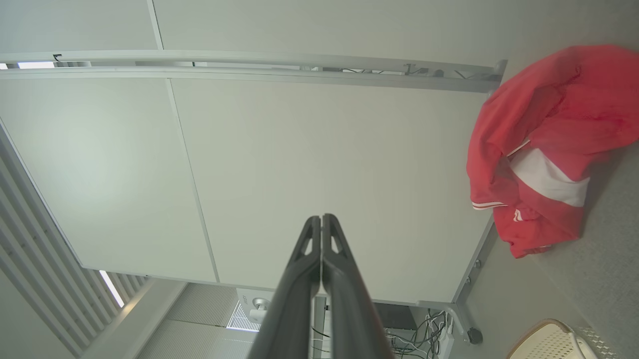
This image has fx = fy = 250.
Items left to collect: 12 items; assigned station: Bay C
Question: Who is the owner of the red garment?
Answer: The photo cannot show that.

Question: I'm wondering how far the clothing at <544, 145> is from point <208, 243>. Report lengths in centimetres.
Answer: 109.8

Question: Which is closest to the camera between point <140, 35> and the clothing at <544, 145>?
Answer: clothing at <544, 145>

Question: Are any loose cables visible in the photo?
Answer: Yes, there are.

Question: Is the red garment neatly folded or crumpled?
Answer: It is crumpled.

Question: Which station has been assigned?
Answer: Bay C.

